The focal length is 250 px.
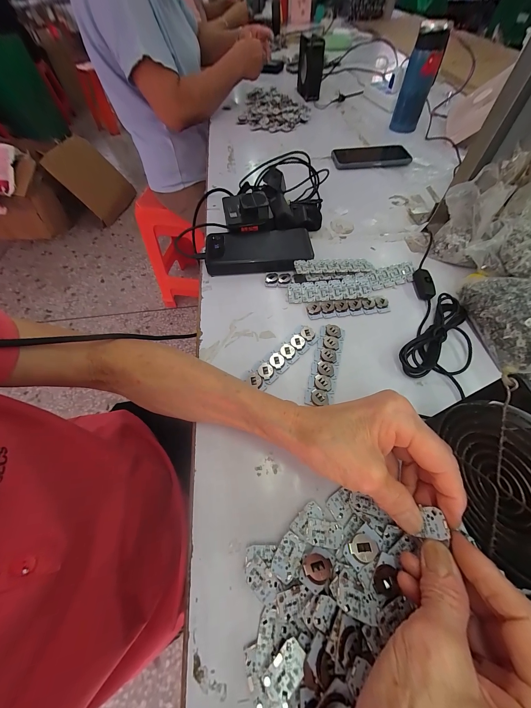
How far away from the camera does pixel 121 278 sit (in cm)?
159.7

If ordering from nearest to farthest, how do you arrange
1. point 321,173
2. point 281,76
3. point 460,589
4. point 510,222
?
1. point 460,589
2. point 510,222
3. point 321,173
4. point 281,76

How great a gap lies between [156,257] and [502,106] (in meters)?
1.207

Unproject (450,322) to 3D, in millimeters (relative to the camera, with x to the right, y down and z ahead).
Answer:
(224, -39, 307)

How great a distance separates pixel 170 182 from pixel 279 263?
0.761 metres

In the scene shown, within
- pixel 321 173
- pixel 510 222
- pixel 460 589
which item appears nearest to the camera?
pixel 460 589

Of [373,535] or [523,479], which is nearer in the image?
[523,479]

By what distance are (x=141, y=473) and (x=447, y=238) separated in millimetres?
527

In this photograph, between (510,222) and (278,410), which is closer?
(278,410)

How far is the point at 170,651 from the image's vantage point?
720mm

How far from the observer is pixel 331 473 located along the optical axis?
16.8cm

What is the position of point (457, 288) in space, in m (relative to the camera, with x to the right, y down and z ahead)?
(0.247, -0.084, 0.326)

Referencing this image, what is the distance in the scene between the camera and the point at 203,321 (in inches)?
12.94

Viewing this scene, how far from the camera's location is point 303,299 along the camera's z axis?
33.9 cm

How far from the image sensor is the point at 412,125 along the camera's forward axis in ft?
2.088

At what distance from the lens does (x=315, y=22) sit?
5.542 ft

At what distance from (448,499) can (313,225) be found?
1.358 feet

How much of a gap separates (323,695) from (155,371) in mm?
248

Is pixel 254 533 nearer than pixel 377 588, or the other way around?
pixel 377 588

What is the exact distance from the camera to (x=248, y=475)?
23.4 cm

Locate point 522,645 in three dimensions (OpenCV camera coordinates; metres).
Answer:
(0.116, 0.131, 0.114)

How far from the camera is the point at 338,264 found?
13.90 inches

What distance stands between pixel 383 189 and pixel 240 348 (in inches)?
17.78
